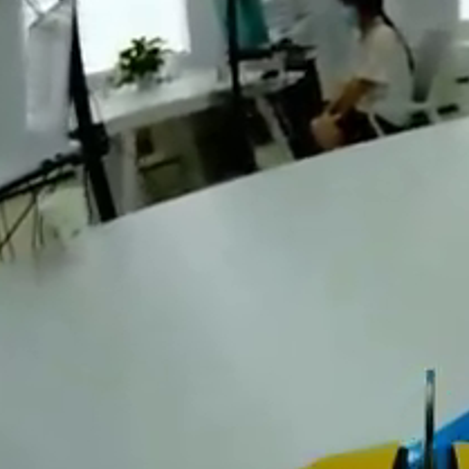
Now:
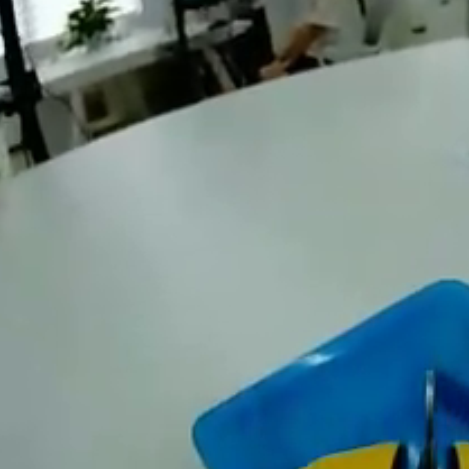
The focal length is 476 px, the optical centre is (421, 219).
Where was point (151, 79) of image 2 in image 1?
[203, 124]
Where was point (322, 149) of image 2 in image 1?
[388, 232]
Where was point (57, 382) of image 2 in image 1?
[165, 444]
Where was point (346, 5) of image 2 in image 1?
[395, 61]
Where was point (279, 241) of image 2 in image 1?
[359, 326]
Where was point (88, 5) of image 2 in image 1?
[140, 45]
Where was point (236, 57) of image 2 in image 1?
[287, 106]
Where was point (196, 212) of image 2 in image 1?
[278, 291]
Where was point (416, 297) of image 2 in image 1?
out of view
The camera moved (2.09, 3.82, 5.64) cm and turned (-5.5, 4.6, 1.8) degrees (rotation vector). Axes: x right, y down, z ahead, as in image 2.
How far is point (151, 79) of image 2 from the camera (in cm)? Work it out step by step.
Same point in image 1: (203, 124)
Lens distortion: too large to triangulate
Estimated depth ≈ 224.9 cm
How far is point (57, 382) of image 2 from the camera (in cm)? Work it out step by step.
Same point in image 1: (165, 444)
Lens distortion: too large to triangulate
Estimated depth ≈ 20.1 cm
